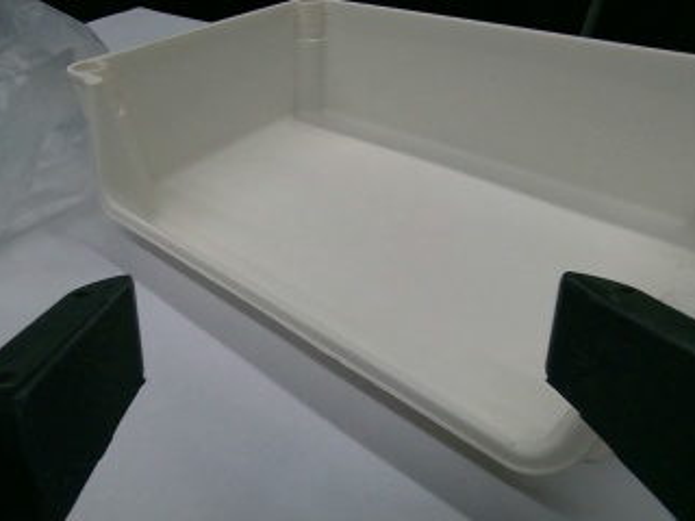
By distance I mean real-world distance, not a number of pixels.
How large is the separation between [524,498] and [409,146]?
0.759ft

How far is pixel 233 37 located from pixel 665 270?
27.6cm

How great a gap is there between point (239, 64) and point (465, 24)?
5.55 inches

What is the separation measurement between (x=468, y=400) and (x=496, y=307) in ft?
0.18

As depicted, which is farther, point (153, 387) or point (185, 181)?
point (185, 181)

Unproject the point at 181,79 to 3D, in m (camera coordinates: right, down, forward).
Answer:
(-0.099, -0.108, 0.273)

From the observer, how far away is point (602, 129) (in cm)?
27.1

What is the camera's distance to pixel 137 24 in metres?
0.57

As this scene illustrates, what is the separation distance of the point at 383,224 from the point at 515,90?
0.11m

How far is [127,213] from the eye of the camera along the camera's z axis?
8.68 inches

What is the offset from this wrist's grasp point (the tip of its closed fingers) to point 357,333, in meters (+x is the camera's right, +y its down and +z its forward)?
(0.006, 0.025, 0.094)

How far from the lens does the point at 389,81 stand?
32.5 cm

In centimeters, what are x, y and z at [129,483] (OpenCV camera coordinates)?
(-7.3, 7.5, 15.2)

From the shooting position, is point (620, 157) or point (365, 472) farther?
point (620, 157)

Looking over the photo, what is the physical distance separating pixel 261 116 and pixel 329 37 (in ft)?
0.24

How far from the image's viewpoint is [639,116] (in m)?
0.26

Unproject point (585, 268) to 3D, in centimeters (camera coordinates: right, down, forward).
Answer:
(12.0, 0.4, 25.1)

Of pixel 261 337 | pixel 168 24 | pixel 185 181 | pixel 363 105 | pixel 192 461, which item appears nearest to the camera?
pixel 192 461

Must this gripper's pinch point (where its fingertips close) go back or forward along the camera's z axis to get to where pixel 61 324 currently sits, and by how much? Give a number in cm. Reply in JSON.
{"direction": "back", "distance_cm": 4.5}

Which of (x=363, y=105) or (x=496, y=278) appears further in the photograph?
(x=363, y=105)

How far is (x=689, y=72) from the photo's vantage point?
0.794ft

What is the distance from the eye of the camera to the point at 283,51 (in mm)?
331

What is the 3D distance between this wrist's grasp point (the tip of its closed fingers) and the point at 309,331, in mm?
68

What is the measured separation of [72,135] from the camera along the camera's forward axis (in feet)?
0.83

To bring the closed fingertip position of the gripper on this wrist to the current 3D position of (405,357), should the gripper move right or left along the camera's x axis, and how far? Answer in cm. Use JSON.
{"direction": "right", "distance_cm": 2.6}

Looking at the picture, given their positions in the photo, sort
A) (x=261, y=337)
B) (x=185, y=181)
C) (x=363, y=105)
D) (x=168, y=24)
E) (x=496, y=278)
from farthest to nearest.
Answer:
1. (x=168, y=24)
2. (x=363, y=105)
3. (x=185, y=181)
4. (x=496, y=278)
5. (x=261, y=337)

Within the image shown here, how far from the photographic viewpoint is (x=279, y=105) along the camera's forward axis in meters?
0.35
